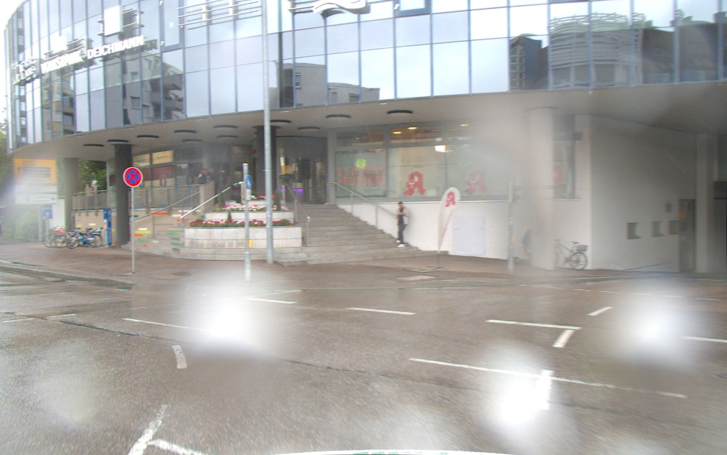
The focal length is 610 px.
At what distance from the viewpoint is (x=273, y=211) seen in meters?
20.8

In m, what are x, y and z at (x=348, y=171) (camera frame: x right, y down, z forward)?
(-0.88, -2.10, 26.06)

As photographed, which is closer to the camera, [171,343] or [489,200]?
[171,343]

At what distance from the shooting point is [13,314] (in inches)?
1517

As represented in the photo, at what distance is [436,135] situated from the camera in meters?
26.5

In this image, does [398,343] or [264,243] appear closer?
[398,343]

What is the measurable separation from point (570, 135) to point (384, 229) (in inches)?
319

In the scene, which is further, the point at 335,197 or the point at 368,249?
the point at 335,197

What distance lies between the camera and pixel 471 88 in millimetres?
19016

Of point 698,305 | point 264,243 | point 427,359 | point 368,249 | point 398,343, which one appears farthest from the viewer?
point 368,249

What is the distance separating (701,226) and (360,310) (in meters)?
25.1

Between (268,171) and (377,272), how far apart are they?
5073mm

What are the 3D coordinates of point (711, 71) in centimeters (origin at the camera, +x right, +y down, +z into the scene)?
(1002, -426, 1793)

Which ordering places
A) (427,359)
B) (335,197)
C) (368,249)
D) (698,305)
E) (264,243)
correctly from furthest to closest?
(335,197) > (368,249) > (264,243) > (698,305) > (427,359)

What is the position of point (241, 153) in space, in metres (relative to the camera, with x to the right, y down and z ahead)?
(-6.62, -3.47, 31.59)

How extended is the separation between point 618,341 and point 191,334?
613cm

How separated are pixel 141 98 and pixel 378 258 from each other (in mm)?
11161

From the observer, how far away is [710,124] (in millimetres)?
26532

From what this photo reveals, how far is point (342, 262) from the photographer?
21908 millimetres

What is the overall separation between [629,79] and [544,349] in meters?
13.2

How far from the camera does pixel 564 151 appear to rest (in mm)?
23634

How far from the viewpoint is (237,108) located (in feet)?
71.8

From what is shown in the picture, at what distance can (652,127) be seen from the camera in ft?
89.3
